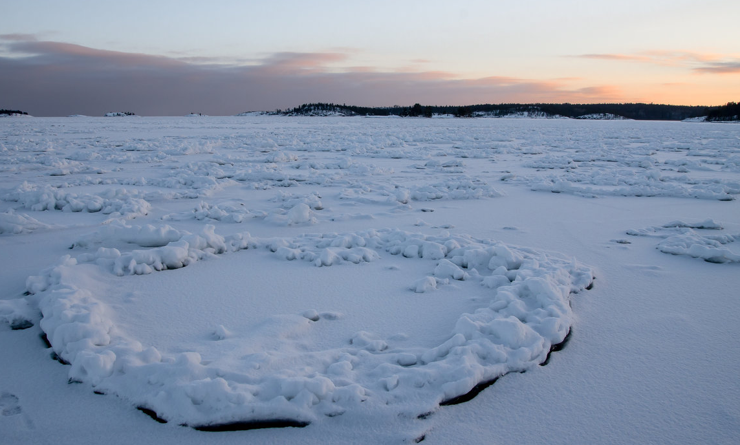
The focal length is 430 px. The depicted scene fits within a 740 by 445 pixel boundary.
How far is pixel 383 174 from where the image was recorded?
9.02 metres

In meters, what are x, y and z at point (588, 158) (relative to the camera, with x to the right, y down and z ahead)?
(6.00, -1.75, 11.92)

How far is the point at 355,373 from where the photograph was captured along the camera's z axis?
2031mm

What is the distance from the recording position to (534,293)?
9.37 feet

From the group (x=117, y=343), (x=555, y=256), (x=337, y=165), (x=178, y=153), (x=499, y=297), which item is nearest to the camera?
(x=117, y=343)

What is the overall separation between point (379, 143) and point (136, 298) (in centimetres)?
1476

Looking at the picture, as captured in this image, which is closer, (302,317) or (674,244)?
(302,317)

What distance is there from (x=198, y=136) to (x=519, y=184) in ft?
55.3

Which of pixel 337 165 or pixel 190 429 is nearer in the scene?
pixel 190 429

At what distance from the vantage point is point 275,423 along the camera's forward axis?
174 centimetres

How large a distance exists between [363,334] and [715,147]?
19.2 metres

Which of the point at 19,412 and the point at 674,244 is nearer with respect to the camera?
the point at 19,412

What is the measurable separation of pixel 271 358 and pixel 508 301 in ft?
4.90

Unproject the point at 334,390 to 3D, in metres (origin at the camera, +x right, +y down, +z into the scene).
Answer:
(-0.15, 0.72, 1.85)

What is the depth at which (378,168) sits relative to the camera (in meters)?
9.30

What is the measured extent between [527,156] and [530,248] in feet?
32.7

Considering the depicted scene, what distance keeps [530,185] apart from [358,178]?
315cm

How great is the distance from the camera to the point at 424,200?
6.28m

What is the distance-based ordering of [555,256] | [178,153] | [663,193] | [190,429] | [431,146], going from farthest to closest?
[431,146]
[178,153]
[663,193]
[555,256]
[190,429]

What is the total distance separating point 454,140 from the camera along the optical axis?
19.6 m

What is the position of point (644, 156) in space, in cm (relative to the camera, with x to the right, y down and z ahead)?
(799, -193, 1262)

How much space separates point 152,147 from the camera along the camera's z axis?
13.8 m

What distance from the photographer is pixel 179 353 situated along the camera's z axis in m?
2.18
